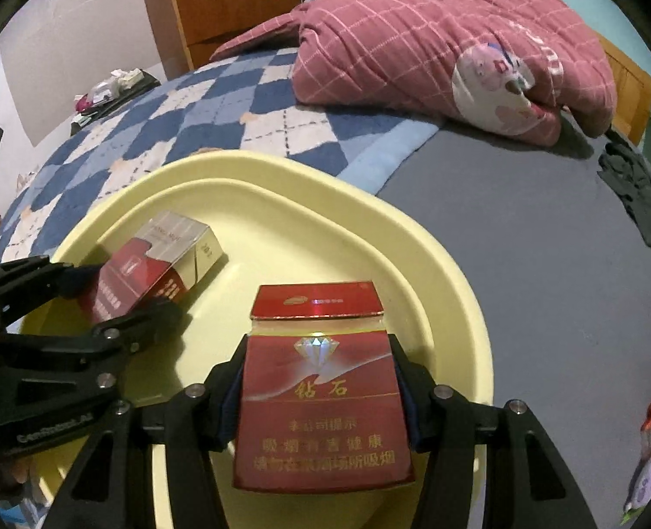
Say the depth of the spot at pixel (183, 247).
Close to 13 cm.

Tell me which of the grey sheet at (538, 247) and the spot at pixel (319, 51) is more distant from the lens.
The spot at pixel (319, 51), it's more distant.

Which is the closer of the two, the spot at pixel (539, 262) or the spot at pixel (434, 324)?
It's the spot at pixel (434, 324).

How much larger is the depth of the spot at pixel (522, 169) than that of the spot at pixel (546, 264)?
7 cm, approximately.

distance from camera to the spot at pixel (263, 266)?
I'd say 16 cm.

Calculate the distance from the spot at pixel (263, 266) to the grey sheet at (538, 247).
Around 20 cm, point to point.

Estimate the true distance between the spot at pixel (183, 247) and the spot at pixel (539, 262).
Roughly 24 cm in a straight line.

